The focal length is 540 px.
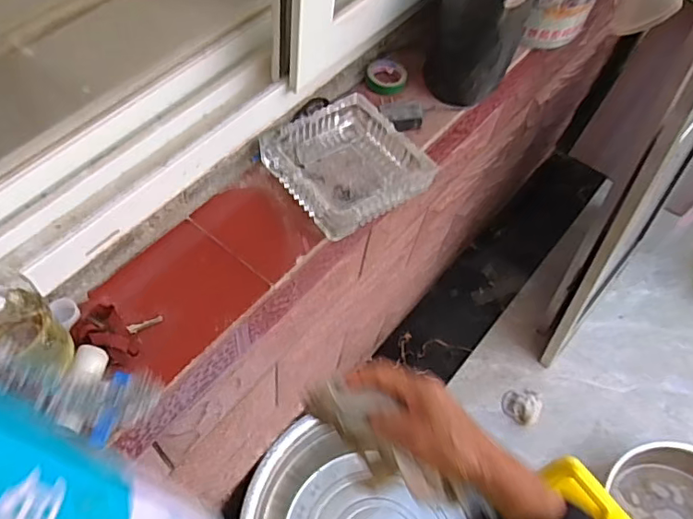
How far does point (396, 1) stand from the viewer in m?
0.693

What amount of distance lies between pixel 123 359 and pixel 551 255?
1.635m

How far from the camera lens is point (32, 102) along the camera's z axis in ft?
5.968

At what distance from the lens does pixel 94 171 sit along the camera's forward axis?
20.08 inches

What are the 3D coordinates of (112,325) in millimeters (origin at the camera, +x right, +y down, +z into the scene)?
(-218, 62, 477)

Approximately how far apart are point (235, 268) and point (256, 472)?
717 mm

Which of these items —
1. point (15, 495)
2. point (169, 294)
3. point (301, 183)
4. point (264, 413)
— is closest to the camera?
point (15, 495)

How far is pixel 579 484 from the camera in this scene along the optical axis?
1118mm

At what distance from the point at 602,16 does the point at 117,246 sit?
1.167m

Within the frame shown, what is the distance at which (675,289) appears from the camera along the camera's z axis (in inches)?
70.89

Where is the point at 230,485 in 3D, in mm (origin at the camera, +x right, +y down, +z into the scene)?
(-225, 435, 1001)

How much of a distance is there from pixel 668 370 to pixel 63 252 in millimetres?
1766

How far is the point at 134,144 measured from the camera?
1.760 ft

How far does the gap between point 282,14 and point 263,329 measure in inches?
13.03

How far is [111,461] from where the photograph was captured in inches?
9.21

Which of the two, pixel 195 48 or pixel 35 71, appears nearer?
pixel 195 48

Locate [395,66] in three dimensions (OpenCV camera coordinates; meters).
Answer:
(0.062, -0.256, 0.741)

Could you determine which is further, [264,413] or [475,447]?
[264,413]

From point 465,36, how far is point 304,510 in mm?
1075

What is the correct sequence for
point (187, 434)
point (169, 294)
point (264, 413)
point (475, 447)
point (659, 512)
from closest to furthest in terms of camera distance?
point (475, 447) < point (169, 294) < point (187, 434) < point (264, 413) < point (659, 512)

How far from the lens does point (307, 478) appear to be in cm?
129.5

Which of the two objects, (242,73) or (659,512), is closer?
(242,73)

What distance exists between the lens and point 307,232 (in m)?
0.581
